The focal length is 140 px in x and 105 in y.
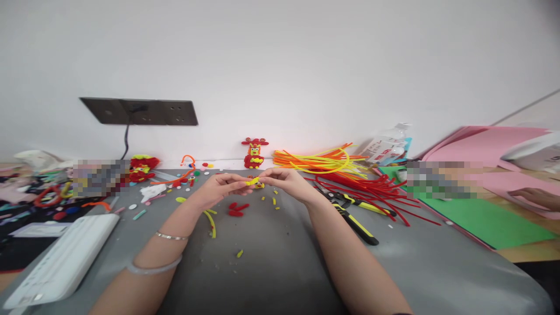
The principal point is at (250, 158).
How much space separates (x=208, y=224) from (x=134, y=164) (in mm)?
337

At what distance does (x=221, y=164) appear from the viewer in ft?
1.600

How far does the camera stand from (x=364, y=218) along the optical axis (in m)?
0.317

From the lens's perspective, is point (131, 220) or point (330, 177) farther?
point (330, 177)

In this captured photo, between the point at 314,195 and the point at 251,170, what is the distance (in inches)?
9.32

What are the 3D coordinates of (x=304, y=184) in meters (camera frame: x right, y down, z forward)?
(0.105, 0.067, 0.263)

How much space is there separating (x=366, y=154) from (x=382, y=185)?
0.140m

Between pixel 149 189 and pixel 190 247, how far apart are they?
0.211m

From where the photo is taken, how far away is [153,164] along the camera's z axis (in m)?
0.439

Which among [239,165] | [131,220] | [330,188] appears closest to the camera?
[131,220]

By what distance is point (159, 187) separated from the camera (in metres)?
0.355

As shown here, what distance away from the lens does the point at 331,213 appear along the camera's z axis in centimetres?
23.6

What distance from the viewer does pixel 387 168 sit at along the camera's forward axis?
485 mm

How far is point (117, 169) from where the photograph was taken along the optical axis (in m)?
0.444

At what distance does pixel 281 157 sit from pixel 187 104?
350 mm

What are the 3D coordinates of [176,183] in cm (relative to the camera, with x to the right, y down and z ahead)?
(-20.9, 9.6, 38.5)

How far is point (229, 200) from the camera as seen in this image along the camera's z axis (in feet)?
1.141

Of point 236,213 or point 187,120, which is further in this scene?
point 187,120

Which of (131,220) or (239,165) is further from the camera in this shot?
(239,165)

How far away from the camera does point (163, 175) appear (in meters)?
0.437

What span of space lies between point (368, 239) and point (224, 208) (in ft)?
1.004

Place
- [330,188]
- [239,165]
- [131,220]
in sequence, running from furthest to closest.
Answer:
[239,165], [330,188], [131,220]

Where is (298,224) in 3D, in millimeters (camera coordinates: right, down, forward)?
(107, 194, 303)
